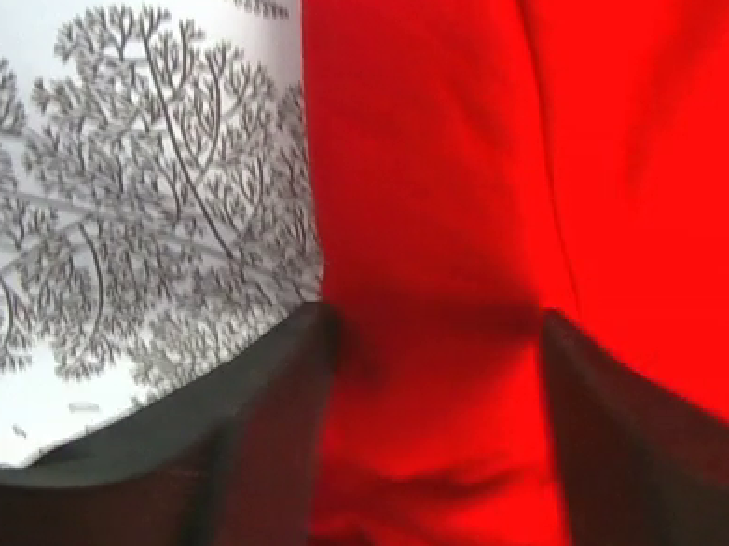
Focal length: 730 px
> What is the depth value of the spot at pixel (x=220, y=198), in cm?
14.2 cm
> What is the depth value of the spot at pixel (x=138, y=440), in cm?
8.4 cm
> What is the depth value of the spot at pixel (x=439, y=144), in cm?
12.9 cm
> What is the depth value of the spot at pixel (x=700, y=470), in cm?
6.8 cm
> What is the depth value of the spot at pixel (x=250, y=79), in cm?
13.0 cm
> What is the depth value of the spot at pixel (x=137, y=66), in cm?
12.5 cm
